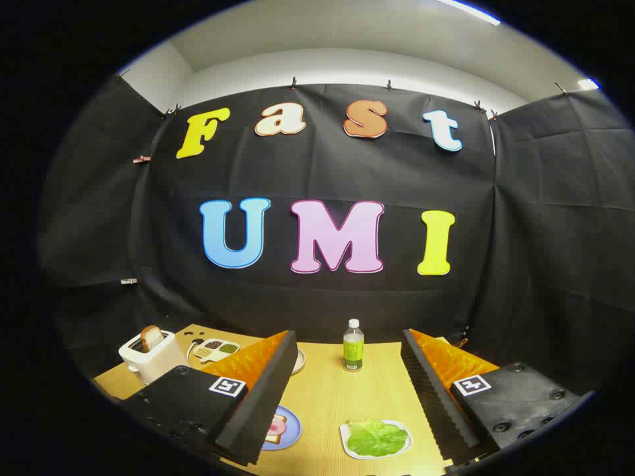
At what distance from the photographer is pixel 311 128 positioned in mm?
841

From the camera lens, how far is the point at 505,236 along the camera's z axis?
0.700 meters

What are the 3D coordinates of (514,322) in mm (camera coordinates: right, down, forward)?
(823, 419, 563)

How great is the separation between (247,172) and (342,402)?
0.982m

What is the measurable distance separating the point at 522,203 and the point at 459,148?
424 millimetres

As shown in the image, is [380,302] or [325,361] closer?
[325,361]

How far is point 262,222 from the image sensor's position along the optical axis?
32.93 inches

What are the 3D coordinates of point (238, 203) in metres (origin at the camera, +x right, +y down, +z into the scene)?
(-0.331, -0.161, 0.850)

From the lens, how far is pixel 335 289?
0.814 metres

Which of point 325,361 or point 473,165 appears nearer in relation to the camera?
point 325,361

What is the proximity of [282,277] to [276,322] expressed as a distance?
0.757 feet

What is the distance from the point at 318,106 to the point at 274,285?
937mm

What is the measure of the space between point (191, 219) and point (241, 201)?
27.2 centimetres

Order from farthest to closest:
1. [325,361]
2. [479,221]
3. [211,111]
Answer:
1. [211,111]
2. [479,221]
3. [325,361]

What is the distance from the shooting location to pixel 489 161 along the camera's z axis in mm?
762

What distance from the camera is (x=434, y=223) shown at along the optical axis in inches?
30.93

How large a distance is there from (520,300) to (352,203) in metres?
0.872

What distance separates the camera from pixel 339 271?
2.666ft

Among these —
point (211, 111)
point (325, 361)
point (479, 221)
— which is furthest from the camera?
point (211, 111)

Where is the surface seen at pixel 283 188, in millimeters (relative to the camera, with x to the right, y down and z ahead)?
(-140, -226, 836)

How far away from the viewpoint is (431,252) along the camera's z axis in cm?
78.8

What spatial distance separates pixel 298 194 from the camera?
829 millimetres
